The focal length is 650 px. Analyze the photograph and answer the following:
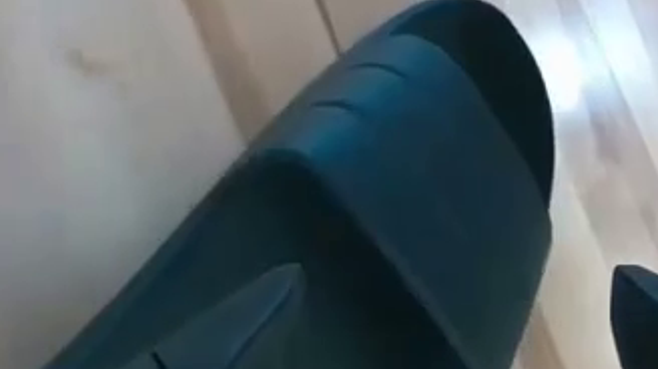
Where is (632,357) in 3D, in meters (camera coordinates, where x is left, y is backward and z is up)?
(-0.046, -0.094, -0.027)

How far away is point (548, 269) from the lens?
0.813ft

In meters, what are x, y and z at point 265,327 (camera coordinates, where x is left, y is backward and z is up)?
(0.008, -0.085, -0.018)

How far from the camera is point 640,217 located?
0.28 meters

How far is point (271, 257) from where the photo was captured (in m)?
0.16

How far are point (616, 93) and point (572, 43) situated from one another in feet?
0.11

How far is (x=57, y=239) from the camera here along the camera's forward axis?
0.17m

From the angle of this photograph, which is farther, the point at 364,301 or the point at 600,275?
the point at 600,275

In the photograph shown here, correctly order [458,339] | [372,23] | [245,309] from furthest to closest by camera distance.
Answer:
1. [372,23]
2. [458,339]
3. [245,309]

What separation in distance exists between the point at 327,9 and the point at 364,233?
10.2 centimetres

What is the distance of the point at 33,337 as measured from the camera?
0.541 feet

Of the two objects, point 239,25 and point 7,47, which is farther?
point 239,25

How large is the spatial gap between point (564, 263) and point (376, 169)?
134mm

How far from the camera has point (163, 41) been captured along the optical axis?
19.4 cm

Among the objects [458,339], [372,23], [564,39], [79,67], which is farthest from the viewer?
[564,39]

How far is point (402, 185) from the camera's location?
6.15 inches

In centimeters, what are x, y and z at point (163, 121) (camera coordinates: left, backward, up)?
(4.5, -18.9, 1.8)

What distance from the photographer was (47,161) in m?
0.17

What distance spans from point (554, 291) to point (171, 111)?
15.7cm

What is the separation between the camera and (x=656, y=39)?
0.31 meters

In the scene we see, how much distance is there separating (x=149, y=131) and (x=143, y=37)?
0.03 m
